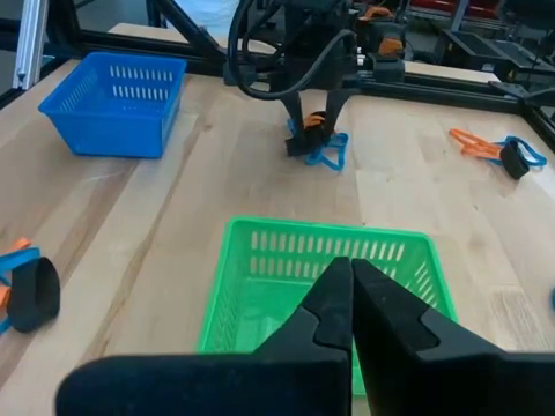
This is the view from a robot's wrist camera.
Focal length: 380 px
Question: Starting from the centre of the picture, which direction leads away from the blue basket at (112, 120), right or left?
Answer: Right.

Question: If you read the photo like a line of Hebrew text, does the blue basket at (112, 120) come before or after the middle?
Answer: After.

